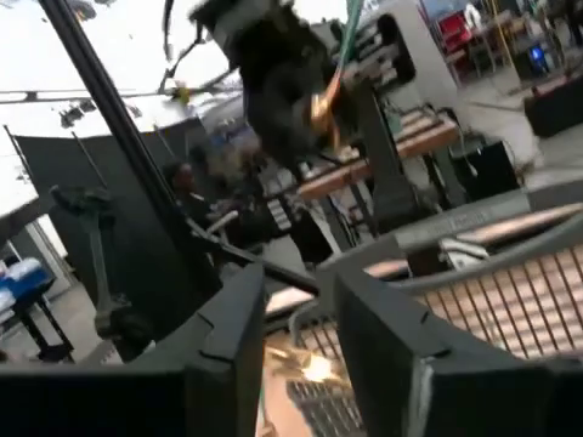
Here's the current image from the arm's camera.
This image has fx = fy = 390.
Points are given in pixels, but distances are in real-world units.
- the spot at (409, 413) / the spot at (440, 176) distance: 259 centimetres
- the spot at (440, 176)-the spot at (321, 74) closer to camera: the spot at (321, 74)
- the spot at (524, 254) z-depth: 34 centimetres
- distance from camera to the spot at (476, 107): 524 centimetres
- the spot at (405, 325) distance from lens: 7 centimetres
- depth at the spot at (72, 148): 237 centimetres
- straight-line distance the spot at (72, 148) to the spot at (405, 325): 273 centimetres
